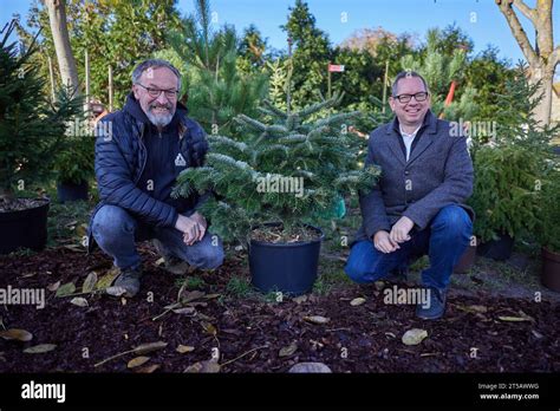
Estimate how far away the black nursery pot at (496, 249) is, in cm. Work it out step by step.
Edge pixels: (478, 247), (513, 247)
Real span ~ 32.6 cm
Span in pixels = 513 - 478 = 35 px
Focal length ~ 440 px
Depth = focal length * real span / span in pixels = 440 * 32.6 / 35 = 409.8 cm
